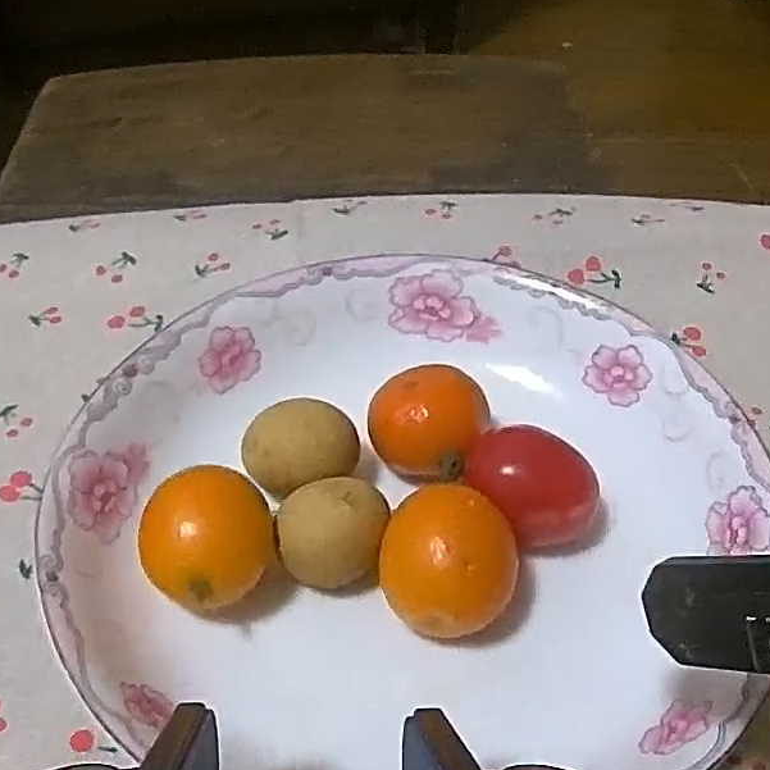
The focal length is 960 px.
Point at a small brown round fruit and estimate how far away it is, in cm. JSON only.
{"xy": [333, 520], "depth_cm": 23.3}
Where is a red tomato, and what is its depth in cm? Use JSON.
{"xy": [533, 474], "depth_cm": 23.8}
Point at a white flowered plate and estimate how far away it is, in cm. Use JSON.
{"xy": [313, 683], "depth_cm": 23.3}
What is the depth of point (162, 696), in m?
0.22
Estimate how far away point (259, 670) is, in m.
0.23
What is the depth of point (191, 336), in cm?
27.5
